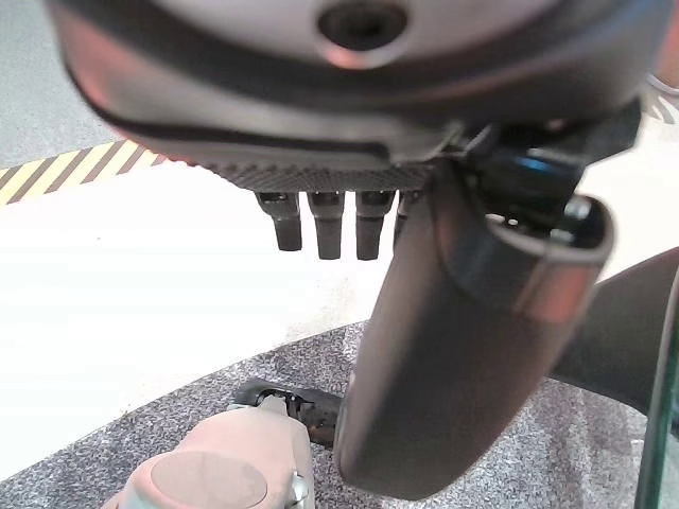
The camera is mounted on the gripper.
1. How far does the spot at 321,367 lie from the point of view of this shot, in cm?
about 51.8 centimeters
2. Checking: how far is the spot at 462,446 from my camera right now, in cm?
about 6.3 centimeters
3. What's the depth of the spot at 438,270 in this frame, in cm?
about 5.2 centimeters
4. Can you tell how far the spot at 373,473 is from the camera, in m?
about 0.078 meters
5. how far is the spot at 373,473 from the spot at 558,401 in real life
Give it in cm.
about 60.1 centimeters
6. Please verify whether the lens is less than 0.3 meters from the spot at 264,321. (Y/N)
N
